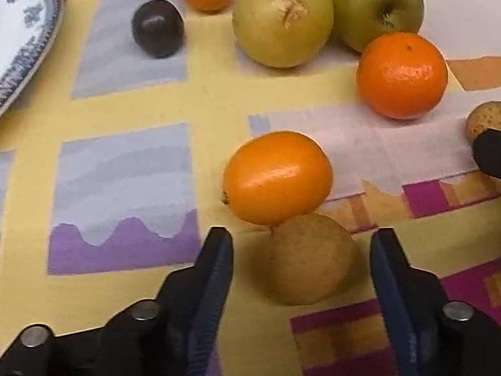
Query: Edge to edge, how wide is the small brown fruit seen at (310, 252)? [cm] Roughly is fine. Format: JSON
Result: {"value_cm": 3}
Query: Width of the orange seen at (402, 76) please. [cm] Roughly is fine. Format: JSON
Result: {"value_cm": 4}
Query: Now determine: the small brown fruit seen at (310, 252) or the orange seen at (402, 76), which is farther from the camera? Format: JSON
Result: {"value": "orange"}
